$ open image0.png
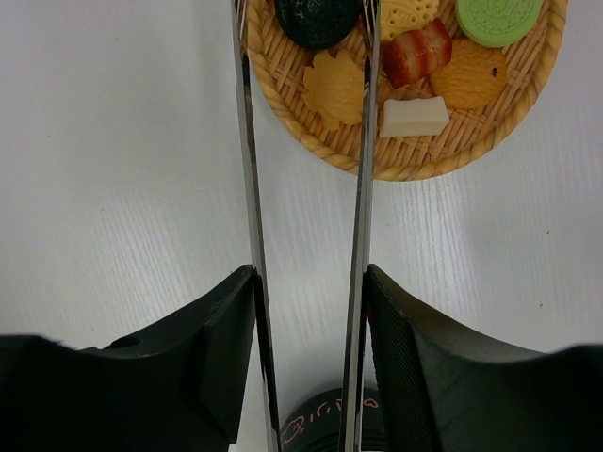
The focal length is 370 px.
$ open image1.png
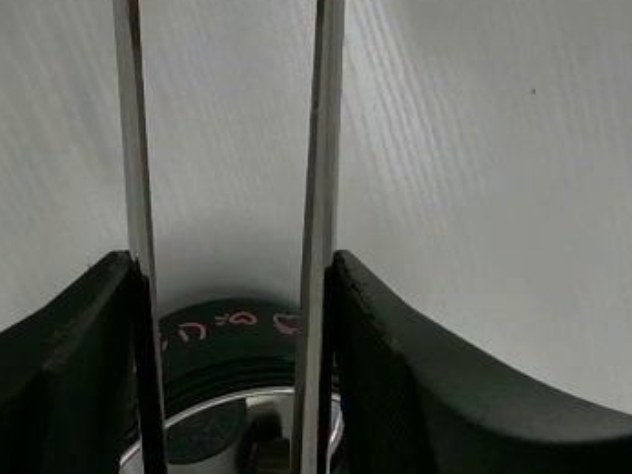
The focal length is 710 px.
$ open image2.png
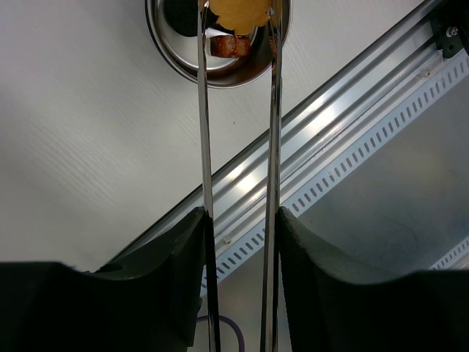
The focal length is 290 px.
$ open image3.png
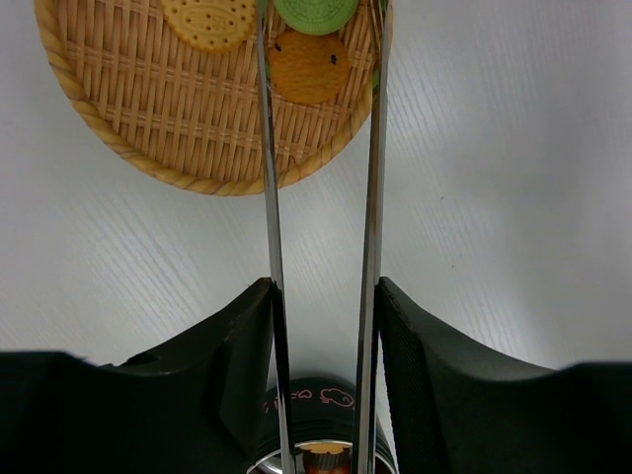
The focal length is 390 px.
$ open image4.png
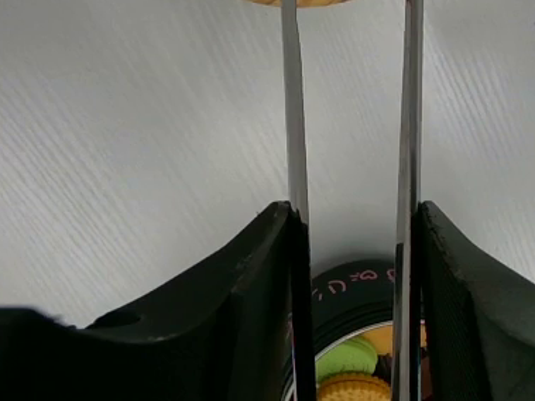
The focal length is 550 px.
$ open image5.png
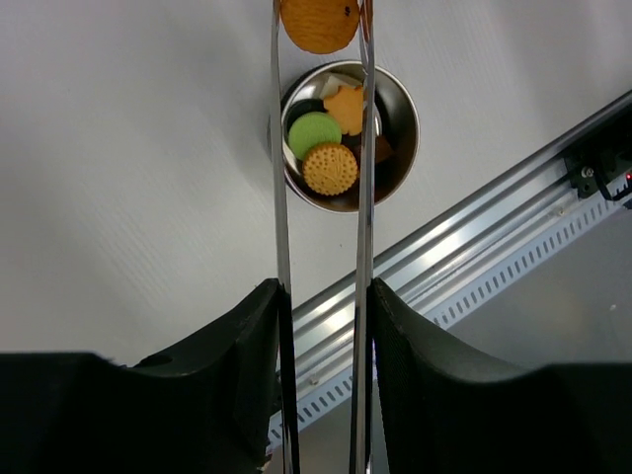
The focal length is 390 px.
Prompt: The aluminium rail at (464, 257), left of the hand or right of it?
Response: right

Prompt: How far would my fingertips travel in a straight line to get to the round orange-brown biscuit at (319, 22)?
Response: 4.6 inches

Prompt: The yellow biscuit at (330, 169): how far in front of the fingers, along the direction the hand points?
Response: 7.0 inches

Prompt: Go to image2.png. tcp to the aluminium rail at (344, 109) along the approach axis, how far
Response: 8.8 inches

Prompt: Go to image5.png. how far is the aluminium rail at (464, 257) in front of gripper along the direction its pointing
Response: 7.4 inches

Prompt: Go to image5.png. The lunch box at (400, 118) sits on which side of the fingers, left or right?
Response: right

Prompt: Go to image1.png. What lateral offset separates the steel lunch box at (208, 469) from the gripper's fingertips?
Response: left 0.3 inches

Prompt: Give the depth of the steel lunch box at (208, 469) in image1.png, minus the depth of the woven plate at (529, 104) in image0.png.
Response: 3.2 inches

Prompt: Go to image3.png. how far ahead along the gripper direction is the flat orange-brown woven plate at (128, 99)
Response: 4.3 inches

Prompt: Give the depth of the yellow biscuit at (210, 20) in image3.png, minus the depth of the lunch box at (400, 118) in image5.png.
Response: -5.1 inches

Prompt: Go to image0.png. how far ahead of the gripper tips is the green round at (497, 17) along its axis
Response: 5.4 inches

